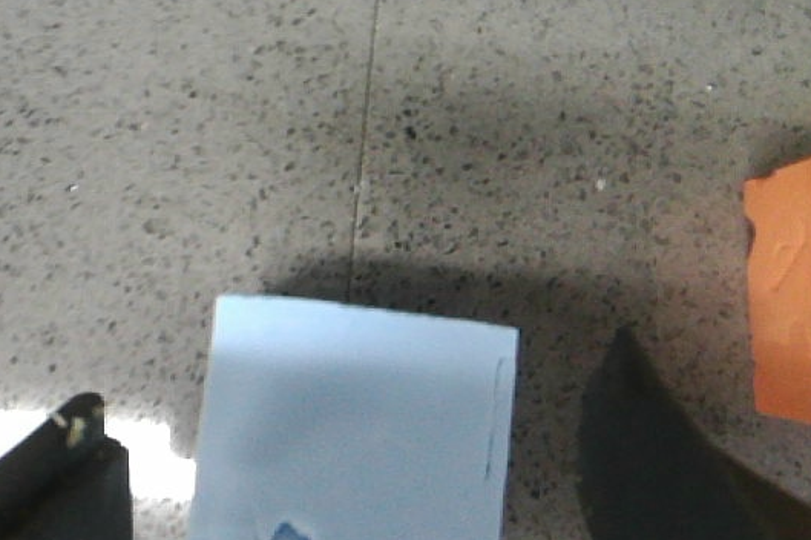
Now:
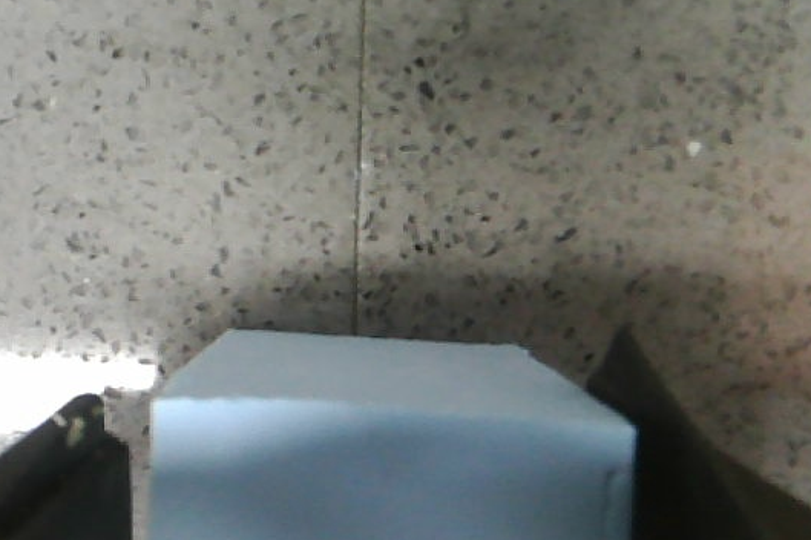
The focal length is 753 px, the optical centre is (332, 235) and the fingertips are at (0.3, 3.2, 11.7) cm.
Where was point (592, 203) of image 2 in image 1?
[525, 219]
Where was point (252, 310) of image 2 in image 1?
[273, 283]
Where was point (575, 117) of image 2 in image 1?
[516, 157]
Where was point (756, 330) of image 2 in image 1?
[643, 320]
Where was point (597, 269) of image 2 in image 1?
[527, 268]
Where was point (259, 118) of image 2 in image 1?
[290, 145]
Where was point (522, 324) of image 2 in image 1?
[470, 305]
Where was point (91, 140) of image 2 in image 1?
[168, 154]
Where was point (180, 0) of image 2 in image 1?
[240, 60]
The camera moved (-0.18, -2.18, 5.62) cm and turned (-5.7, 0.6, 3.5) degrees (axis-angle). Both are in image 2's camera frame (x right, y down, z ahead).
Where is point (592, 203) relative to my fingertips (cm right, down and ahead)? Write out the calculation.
Same point in image 1: (525, 219)
Lens distortion: small
Without the rotation = (525, 219) rotated by (5.7, -0.6, -3.5) degrees = (514, 132)
Parallax in x = 514 − 592 = -78 px
Pixels from centre = 514 − 332 = 182 px
Depth = (focal length × move right − pixels from centre × move ahead) / parallax = (753 × (-0.18) − 182 × 5.62) / (-78) = (-135.54 − 1022.84) / (-78) = -1158.38 / (-78) = 14.9 cm
Right of the camera = (x − centre x) × depth / focal length = (592 − 332) × 14.9 / 753 = 5.1 cm
Down from the camera = (y − centre y) × depth / focal length = (203 − 235) × 14.9 / 753 = -0.6 cm
Offset = (right, down, depth) − fingertips = (5.1, -0.6, 14.9) − (0.3, 3.2, 11.7) = (4.8, -3.8, 3.2) cm
Between the fingers? no
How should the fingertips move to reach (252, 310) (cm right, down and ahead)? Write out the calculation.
Same point in image 1: (273, 283)
Lens distortion: small
Without the rotation = (273, 283) rotated by (5.7, -0.6, -3.5) degrees = (266, 212)
Parallax in y = 212 − 310 = -98 px
Pixels from centre = 212 − 235 = -23 px
Depth = (focal length × move down − pixels from centre × move ahead) / parallax = (753 × (-2.18) − (-23) × 5.62) / (-98) = (-1641.54 − (-129.26)) / (-98) = -1512.28 / (-98) = 15.4 cm
Right of the camera = (x − centre x) × depth / focal length = (252 − 332) × 15.4 / 753 = -1.6 cm
Down from the camera = (y − centre y) × depth / focal length = (310 − 235) × 15.4 / 753 = 1.5 cm
Offset = (right, down, depth) − fingertips = (-1.6, 1.5, 15.4) − (0.3, 3.2, 11.7) = (-1.9, -1.7, 3.7) cm
Between the fingers? no
